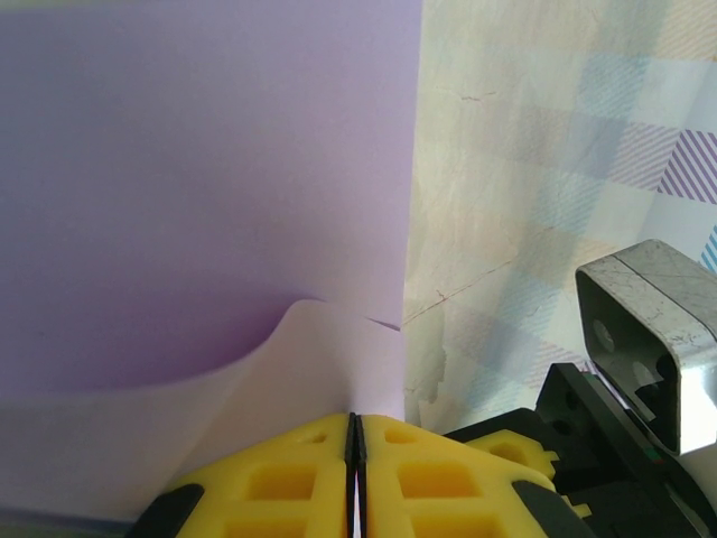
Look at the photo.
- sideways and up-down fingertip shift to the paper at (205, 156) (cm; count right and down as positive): [-2, -6]
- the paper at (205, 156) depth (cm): 5
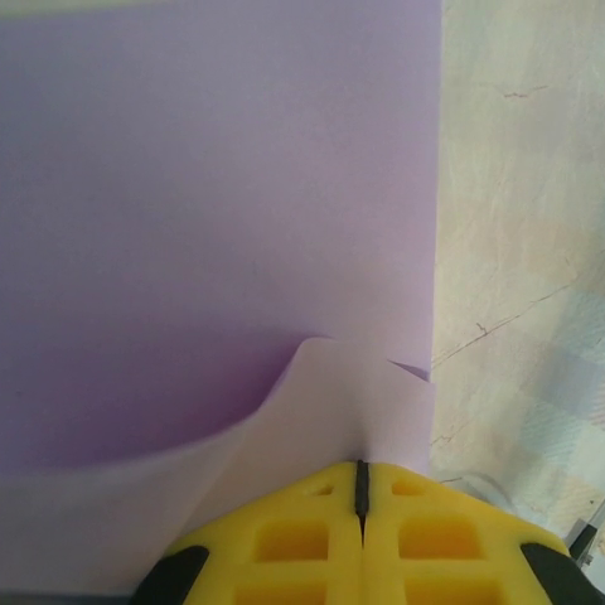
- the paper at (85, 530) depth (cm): 5
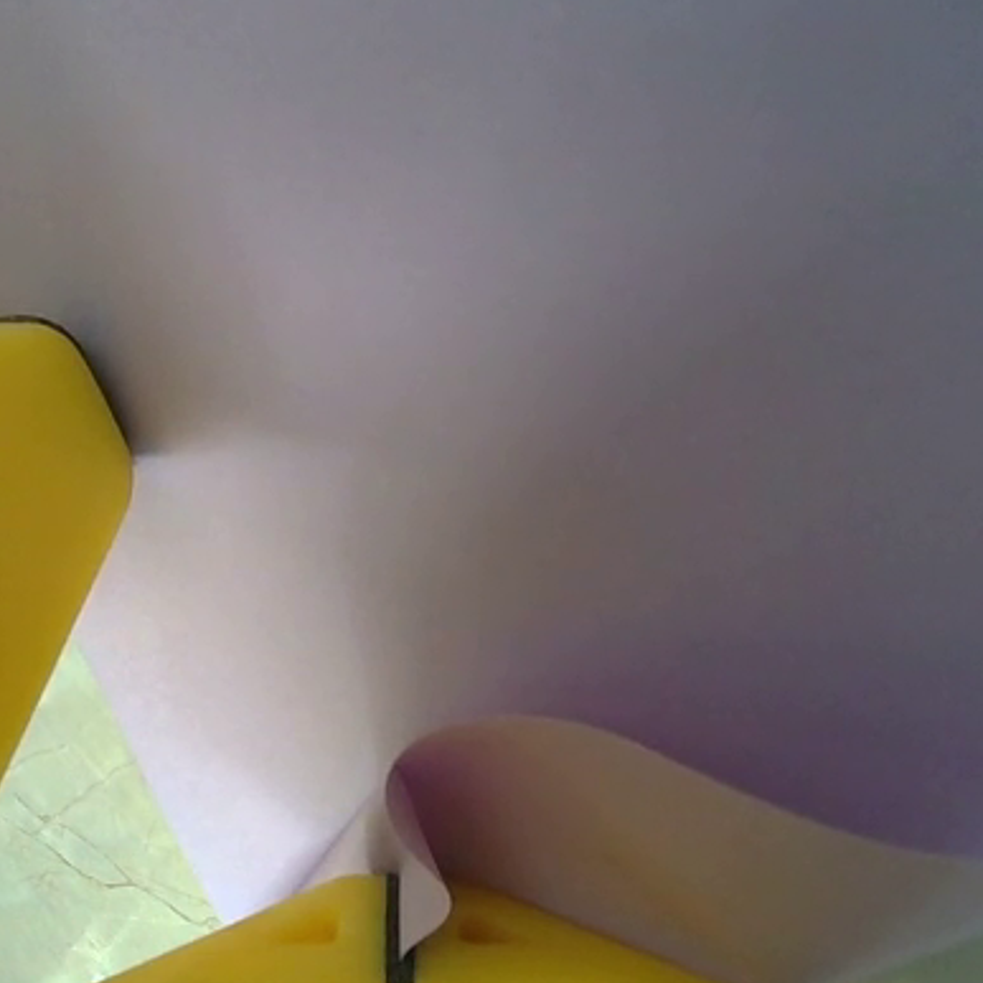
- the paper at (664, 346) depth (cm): 5
